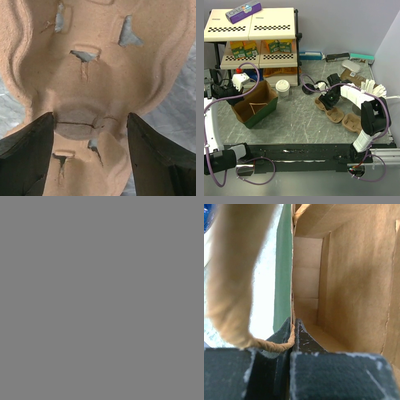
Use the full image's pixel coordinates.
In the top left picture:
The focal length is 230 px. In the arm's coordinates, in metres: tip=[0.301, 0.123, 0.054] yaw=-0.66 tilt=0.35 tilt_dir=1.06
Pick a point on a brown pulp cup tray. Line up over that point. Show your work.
Brown pulp cup tray: pixel (93, 39)
Going straight down, the gripper lands at: (90, 117)
Offset right in the picture ≈ 0.000 m
Offset up in the picture ≈ 0.042 m
Picture right, in the arm's axes = (cos(yaw), sin(yaw)) = (cos(-0.66), sin(-0.66)) = (0.790, -0.613)
Picture up, in the arm's axes = (-sin(yaw), cos(yaw)) = (0.613, 0.790)
Move = offset right · picture right + offset up · picture up = 0.000 · (0.790, -0.613) + 0.042 · (0.613, 0.790) = (0.026, 0.033) m
Target = tip + move = (0.301, 0.123) + (0.026, 0.033) = (0.327, 0.156) m
Distance to move = √(0.026² + 0.033²) = 0.042 m
Already lined up (within 0.02 m)? 0.042 ≥ 0.02, so no
